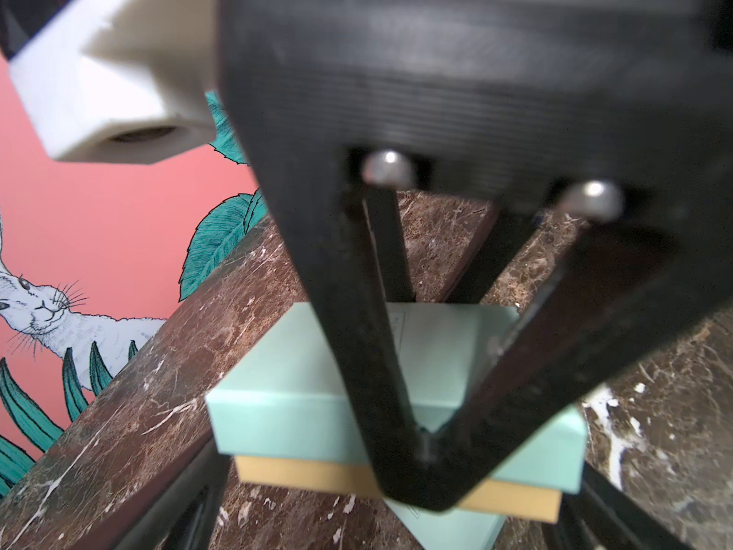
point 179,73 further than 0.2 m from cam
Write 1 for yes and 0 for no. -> 0
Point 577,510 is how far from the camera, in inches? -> 2.9 in.
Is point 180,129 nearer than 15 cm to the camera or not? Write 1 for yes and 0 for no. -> 1
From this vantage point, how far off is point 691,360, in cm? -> 19.8 cm.
